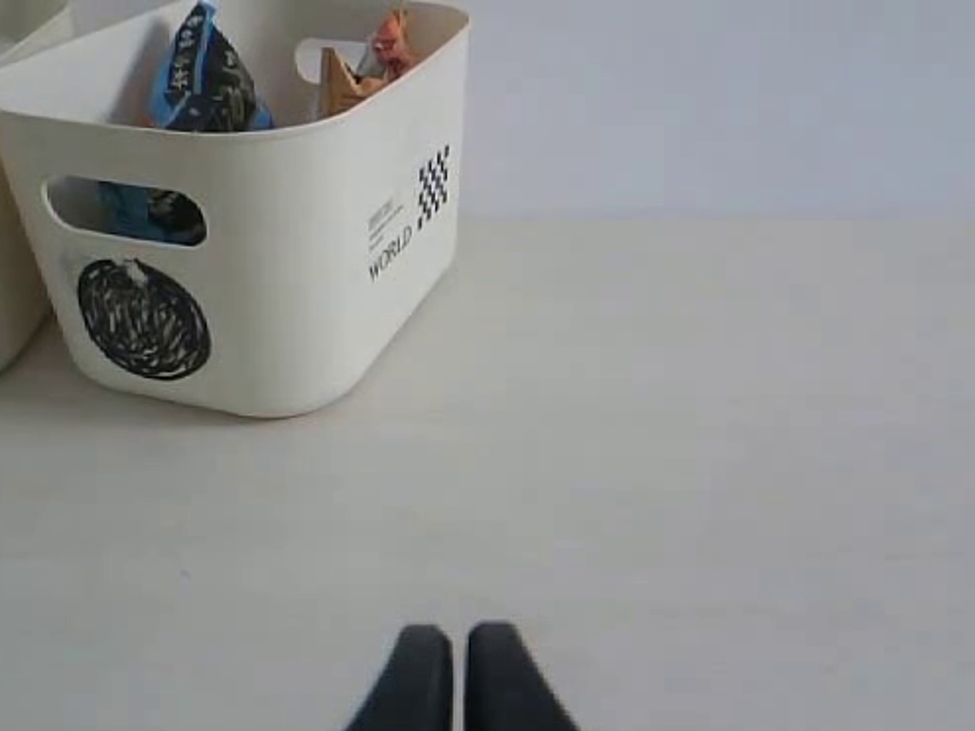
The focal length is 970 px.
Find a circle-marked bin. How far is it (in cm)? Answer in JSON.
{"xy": [262, 320], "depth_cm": 42.9}
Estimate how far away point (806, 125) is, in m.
0.62
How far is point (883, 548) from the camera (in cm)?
39.3
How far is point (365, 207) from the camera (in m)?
0.44
